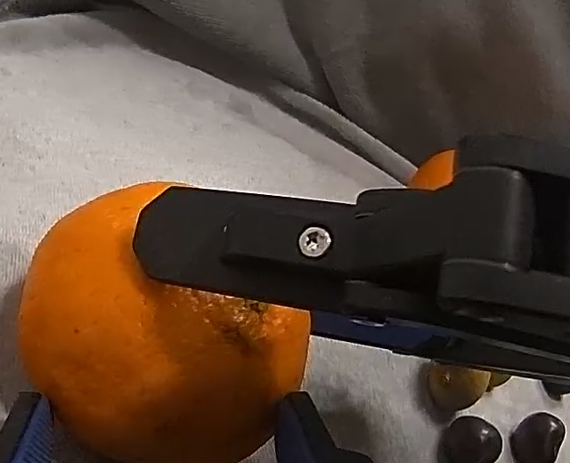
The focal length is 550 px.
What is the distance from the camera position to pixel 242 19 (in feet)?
0.864

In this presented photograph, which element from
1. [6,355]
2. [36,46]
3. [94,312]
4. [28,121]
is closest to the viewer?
[94,312]

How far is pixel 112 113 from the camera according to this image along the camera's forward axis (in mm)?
215

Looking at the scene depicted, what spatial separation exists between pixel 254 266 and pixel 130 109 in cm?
15.4

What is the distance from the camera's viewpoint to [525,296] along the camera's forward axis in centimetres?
5.4

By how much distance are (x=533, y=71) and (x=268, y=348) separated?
23.6 centimetres

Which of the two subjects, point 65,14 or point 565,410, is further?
point 565,410

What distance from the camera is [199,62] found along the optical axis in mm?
279

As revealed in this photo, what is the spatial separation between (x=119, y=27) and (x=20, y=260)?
6.08 inches

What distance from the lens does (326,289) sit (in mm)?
88

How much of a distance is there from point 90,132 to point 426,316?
0.165 metres

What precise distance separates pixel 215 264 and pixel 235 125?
0.170m

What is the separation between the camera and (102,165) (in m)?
0.192

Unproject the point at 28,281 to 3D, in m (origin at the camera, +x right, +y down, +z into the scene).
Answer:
(-0.057, 0.011, 0.113)

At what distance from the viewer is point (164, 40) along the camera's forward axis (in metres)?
0.268

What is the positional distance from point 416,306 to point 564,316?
2.7 cm

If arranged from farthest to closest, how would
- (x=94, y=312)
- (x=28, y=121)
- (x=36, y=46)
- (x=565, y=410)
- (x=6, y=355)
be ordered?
(x=565, y=410) > (x=36, y=46) > (x=28, y=121) > (x=6, y=355) > (x=94, y=312)

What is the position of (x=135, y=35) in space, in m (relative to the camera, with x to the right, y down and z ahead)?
(-0.073, -0.102, 0.261)

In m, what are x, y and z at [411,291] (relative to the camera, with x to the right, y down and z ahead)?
(0.019, 0.008, 0.078)

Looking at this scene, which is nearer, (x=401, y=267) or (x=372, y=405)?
(x=401, y=267)

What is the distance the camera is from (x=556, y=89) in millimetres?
271

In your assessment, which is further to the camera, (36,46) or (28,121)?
(36,46)

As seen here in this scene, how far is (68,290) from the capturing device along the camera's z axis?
106mm
